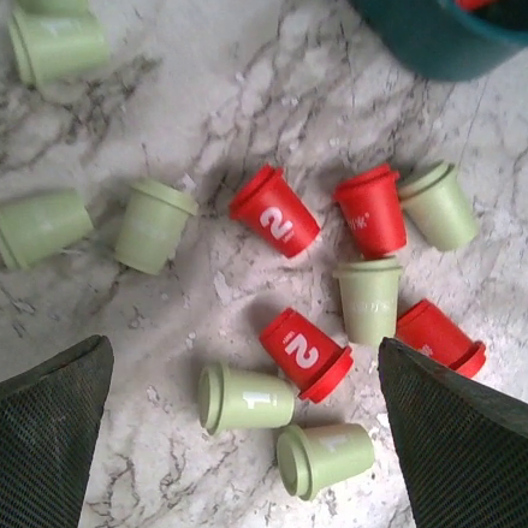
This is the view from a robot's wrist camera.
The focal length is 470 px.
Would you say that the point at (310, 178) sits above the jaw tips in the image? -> yes
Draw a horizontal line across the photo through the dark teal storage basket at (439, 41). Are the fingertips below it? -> yes
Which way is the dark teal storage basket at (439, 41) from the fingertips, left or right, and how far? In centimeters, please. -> 10.3 right
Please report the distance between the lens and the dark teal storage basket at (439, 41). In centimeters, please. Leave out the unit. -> 23.5
